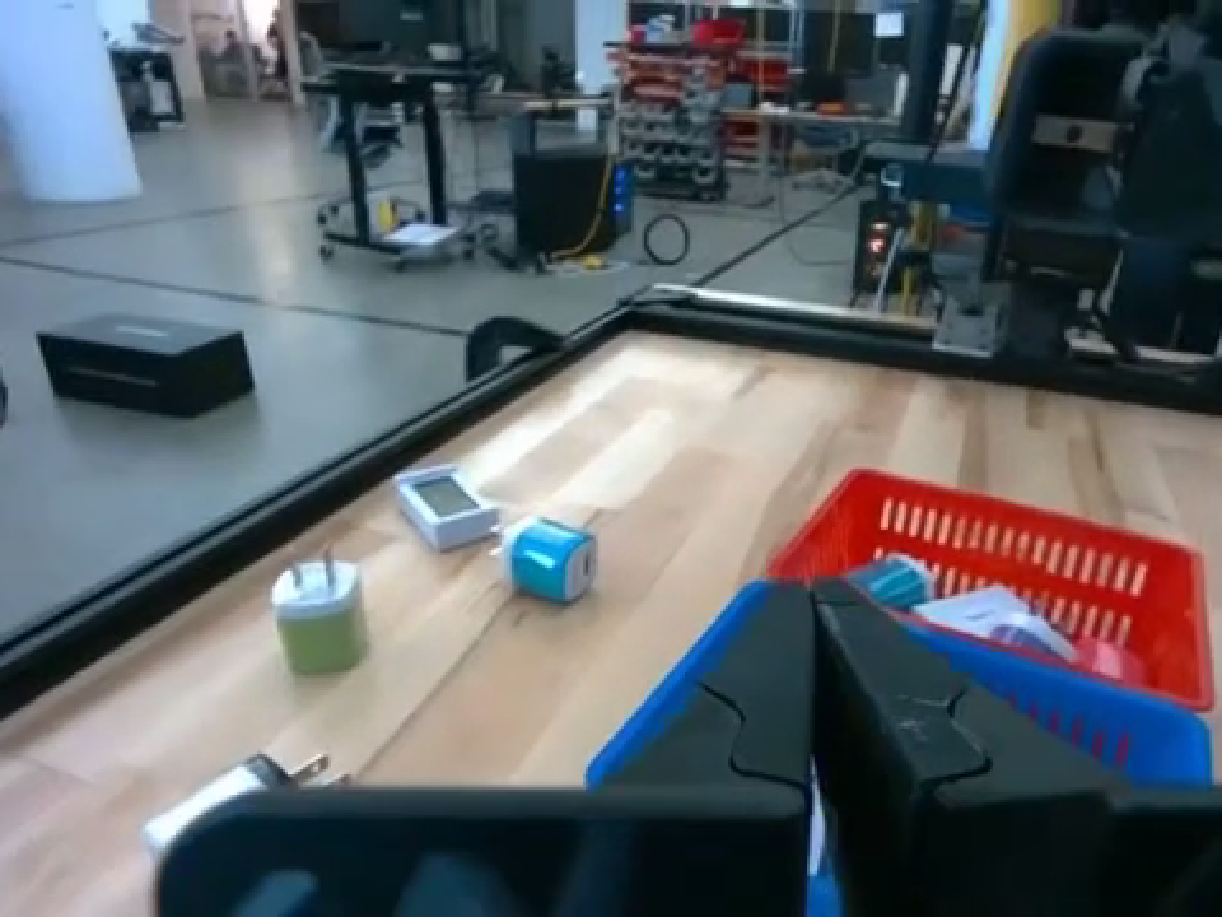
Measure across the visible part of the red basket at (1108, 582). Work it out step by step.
Actual size ≈ 15.2 cm
Opposite edges: (819, 512), (1207, 634)
Size in the image = √((1207 - 819)² + (634 - 512)²) = 407 px
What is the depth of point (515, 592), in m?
0.386
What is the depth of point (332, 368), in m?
2.910
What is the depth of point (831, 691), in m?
0.082
